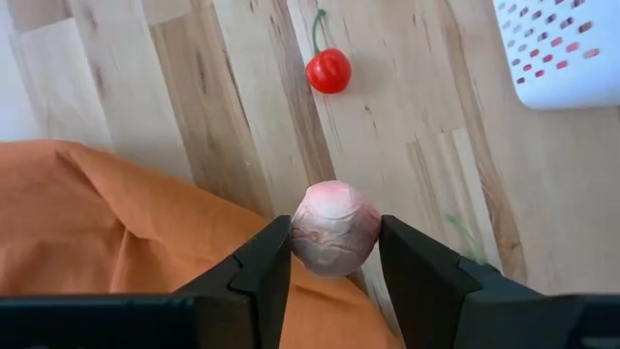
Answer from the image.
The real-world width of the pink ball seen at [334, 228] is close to 0.028 metres.
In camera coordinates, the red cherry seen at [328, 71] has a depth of 0.178 metres.
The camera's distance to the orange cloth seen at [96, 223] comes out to 0.193 metres.
